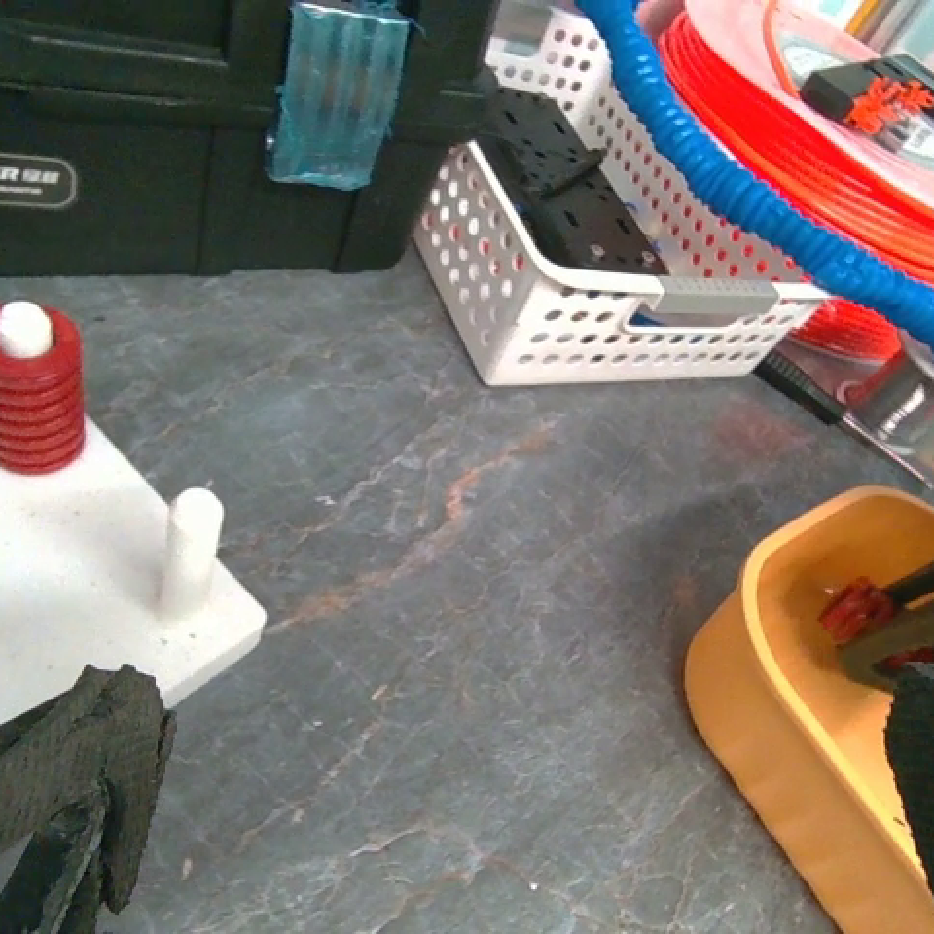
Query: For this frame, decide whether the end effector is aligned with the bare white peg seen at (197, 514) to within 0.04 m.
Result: no
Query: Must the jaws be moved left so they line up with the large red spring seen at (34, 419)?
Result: yes
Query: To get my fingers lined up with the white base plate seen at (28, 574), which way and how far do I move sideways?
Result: 0.159 m to the left
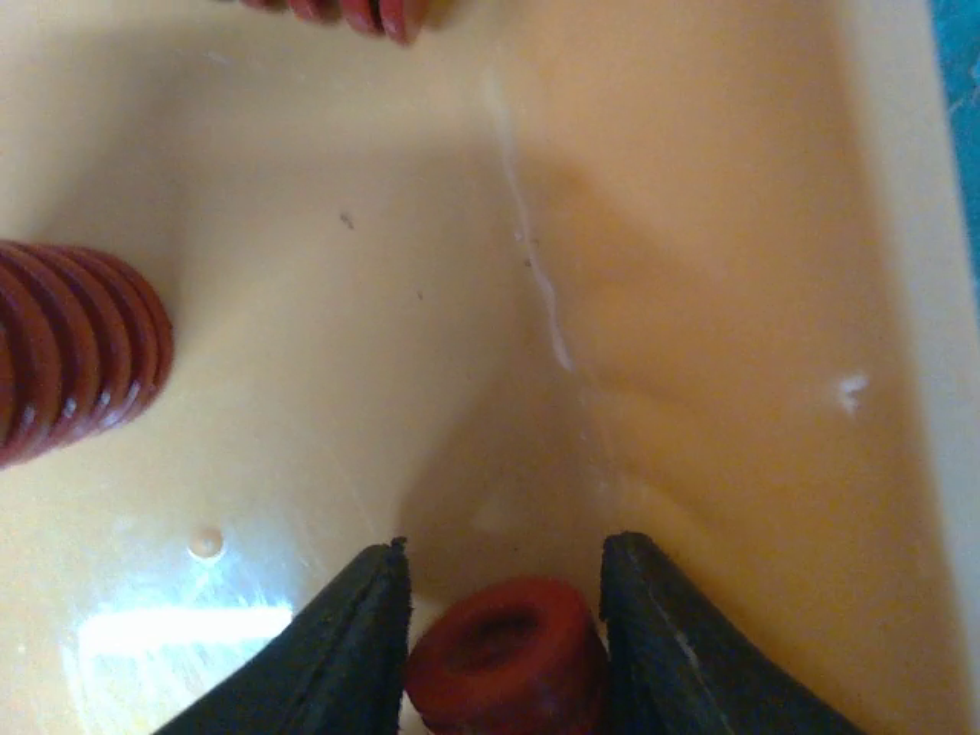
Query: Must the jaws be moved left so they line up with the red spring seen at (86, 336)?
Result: yes
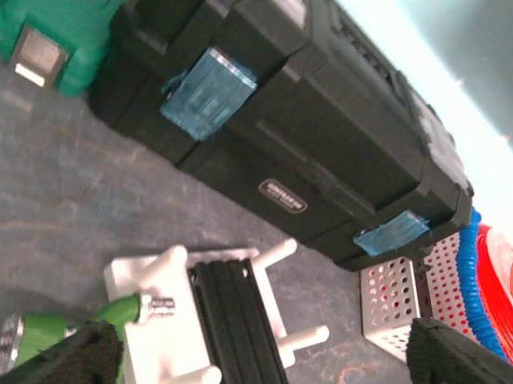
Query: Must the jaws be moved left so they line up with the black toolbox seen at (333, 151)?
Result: no
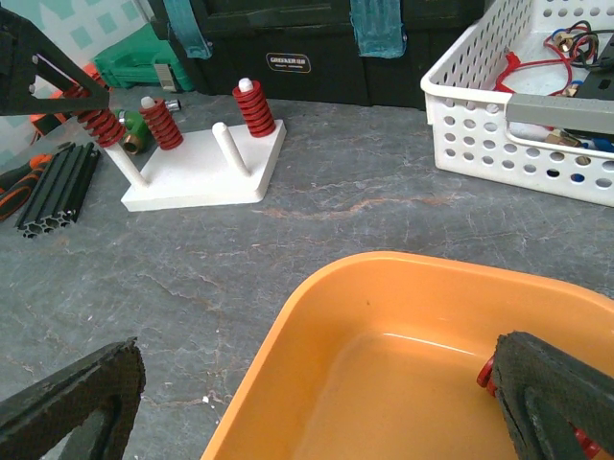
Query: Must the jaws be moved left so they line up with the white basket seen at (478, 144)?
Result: no
